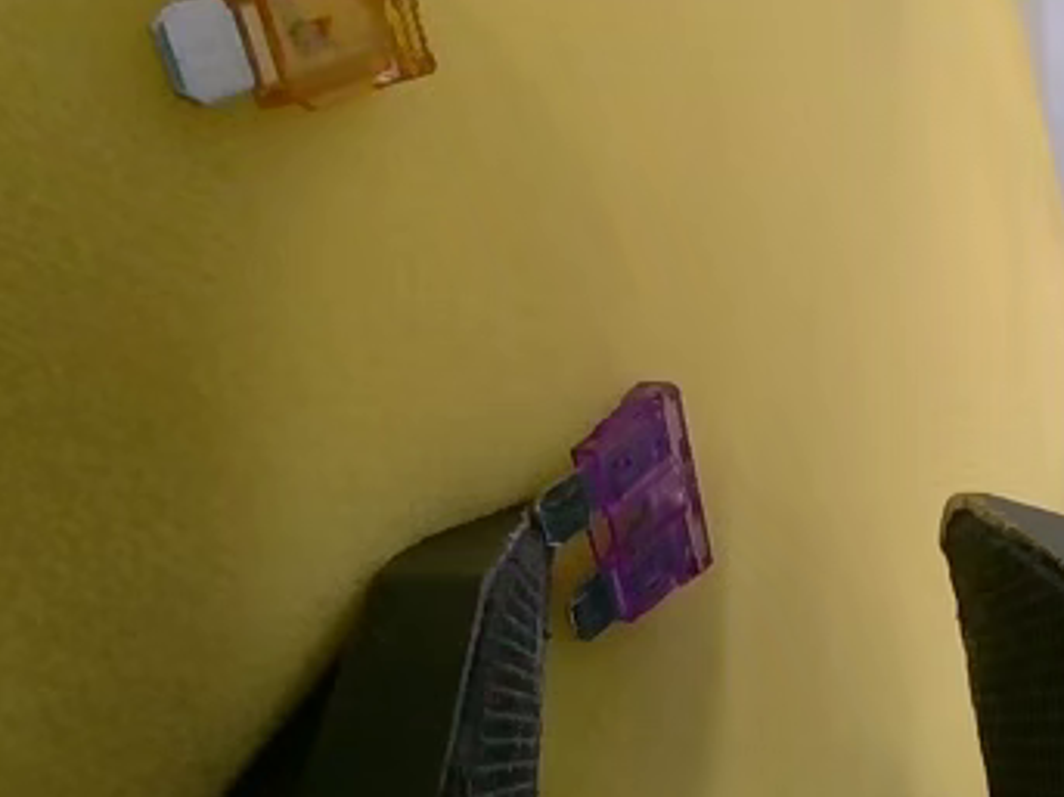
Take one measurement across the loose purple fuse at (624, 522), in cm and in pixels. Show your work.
True size ≈ 1.6 cm
Opposite edges: (602, 419), (644, 610)
Apparent size = √((644 - 602)² + (610 - 419)²) = 196 px
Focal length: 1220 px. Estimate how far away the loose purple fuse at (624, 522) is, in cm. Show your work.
Depth = focal length · true size / apparent size = 1220 · 1.6 / 196 = 10.0 cm
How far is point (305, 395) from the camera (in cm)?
7.3
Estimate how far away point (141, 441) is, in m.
0.062
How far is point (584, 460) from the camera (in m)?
0.099
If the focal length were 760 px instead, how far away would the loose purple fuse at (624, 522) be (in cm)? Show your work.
Depth = focal length · true size / apparent size = 760 · 1.6 / 196 = 6.2 cm
